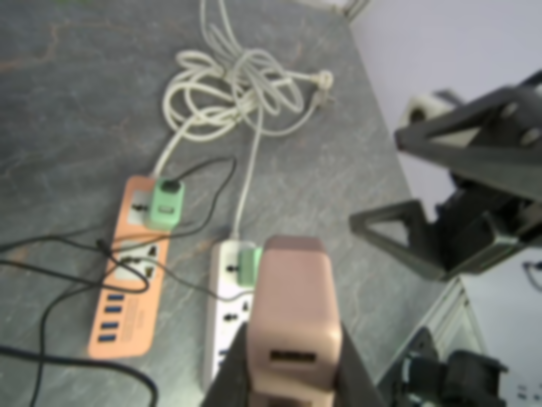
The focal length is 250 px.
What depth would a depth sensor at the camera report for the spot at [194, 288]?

About 29.8 centimetres

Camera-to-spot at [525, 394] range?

About 29.9 centimetres

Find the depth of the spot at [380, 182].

About 54.0 centimetres

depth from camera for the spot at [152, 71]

About 32.8 centimetres

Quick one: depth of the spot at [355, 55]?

About 60.7 centimetres

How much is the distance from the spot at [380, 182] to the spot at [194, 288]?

About 43.7 centimetres

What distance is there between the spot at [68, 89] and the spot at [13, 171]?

About 9.8 centimetres

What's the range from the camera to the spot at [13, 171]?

About 24.2 centimetres

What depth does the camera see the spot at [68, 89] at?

About 27.8 centimetres

